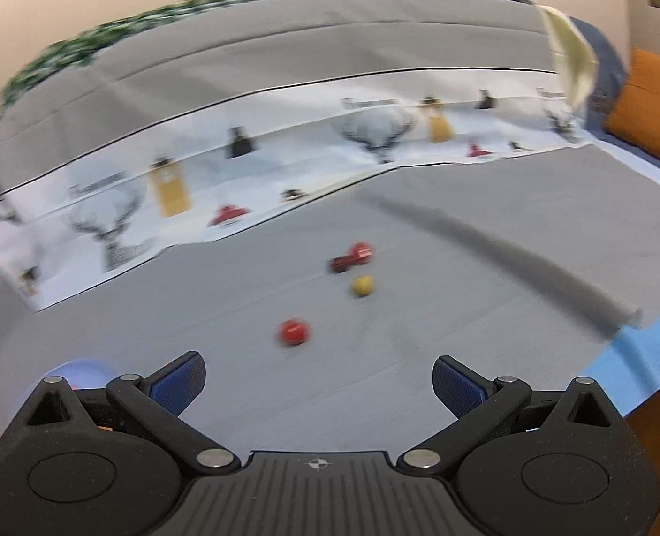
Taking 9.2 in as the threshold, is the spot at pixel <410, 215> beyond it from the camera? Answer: Yes.
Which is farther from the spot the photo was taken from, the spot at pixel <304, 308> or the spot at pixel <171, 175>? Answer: The spot at pixel <171, 175>.
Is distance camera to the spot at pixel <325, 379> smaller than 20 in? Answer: Yes.
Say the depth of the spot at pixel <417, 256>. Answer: Approx. 19.0 in.
